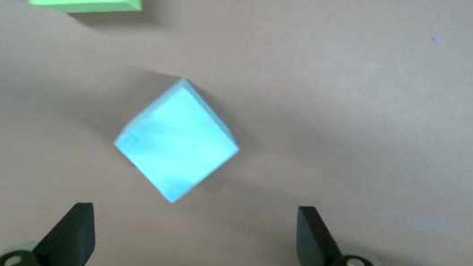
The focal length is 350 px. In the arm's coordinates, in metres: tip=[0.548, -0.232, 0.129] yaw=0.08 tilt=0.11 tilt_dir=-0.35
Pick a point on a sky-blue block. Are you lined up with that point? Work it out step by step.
Sky-blue block: pixel (176, 142)
Where the gripper would land: (192, 168)
Offset right in the image ~ -0.011 m
Offset up in the image ~ 0.019 m
Image right, in the arm's axes = (cos(yaw), sin(yaw)) = (cos(0.08), sin(0.08)) = (0.997, 0.080)
Image up, in the arm's axes = (-sin(yaw), cos(yaw)) = (-0.080, 0.997)
Move = offset right * image right + offset up * image up = -0.011 * (0.997, 0.080) + 0.019 * (-0.080, 0.997) = (-0.012, 0.018) m
New position = tip + move = (0.548, -0.232) + (-0.012, 0.018) = (0.536, -0.214) m
Length of the move = sqrt((-0.012)**2 + 0.018**2) = 0.022 m
Lined up (within 0.02 m)? 0.022 >= 0.02, so no
